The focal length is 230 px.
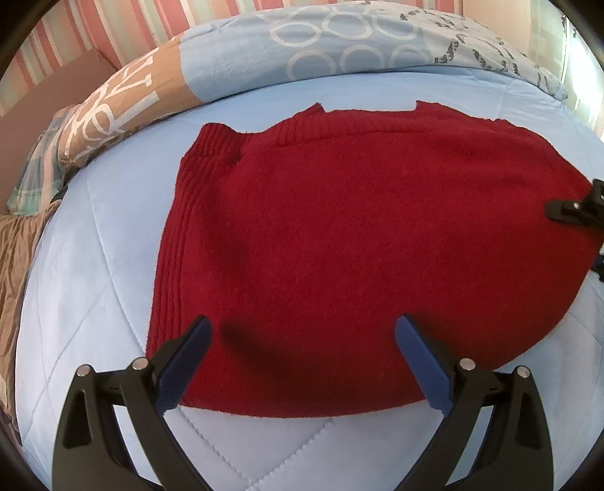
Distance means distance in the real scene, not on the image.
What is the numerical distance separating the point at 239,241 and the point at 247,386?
0.089 m

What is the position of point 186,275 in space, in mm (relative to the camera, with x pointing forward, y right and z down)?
(138, -75, 18)

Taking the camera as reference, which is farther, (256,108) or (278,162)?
(256,108)

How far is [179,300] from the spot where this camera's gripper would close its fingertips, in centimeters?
7.8

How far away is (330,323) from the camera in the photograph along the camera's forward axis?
11.3 cm

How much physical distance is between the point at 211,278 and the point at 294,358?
0.227 feet

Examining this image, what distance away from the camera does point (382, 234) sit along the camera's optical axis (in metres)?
0.131

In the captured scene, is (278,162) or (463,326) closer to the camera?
(463,326)

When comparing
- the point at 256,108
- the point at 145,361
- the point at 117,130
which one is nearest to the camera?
the point at 145,361

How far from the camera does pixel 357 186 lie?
0.503 feet

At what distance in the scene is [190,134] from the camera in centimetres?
31.7

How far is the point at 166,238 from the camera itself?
0.155 metres

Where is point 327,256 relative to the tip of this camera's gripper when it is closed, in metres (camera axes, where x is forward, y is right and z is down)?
(0.001, 0.015, -0.030)

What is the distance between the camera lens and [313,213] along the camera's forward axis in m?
0.149

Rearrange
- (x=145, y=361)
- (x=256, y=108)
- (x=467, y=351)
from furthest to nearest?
(x=256, y=108) > (x=467, y=351) > (x=145, y=361)

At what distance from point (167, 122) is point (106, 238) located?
0.999 ft

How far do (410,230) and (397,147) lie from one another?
81 mm

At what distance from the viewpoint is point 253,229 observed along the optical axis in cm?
15.1

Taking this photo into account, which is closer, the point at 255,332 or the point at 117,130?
the point at 255,332

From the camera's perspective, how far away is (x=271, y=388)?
4.08 inches

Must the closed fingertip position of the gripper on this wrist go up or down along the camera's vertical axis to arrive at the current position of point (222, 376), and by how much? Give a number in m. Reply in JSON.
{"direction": "down", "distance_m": 0.035}

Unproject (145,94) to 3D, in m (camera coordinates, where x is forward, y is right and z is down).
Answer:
(0.326, -0.328, -0.322)

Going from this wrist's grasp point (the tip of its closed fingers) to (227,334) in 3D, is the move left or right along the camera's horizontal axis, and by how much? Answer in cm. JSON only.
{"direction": "left", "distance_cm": 4.1}

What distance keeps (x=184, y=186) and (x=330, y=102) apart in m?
0.238

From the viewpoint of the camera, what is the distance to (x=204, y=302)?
128 mm

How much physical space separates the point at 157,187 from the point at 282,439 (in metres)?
0.302

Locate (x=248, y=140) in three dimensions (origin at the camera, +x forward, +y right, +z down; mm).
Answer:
(211, -53, -107)
